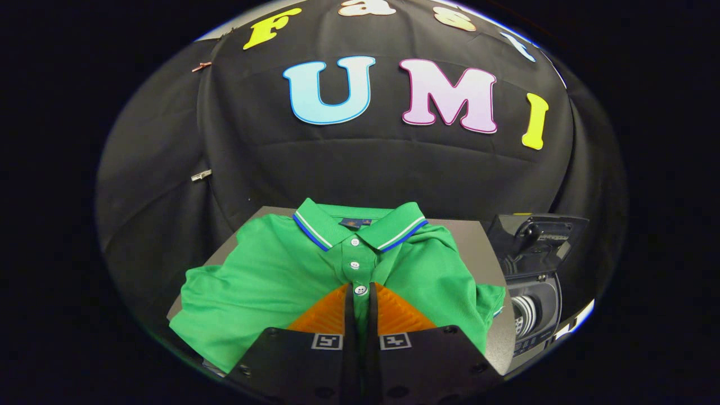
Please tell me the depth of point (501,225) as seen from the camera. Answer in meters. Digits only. 0.269
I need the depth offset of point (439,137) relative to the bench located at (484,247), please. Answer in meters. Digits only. 0.368
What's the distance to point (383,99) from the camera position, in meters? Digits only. 0.522
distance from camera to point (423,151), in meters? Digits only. 0.620
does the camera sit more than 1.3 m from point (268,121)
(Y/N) N
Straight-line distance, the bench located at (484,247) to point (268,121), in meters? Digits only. 0.823
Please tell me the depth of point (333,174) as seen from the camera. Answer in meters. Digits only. 0.714
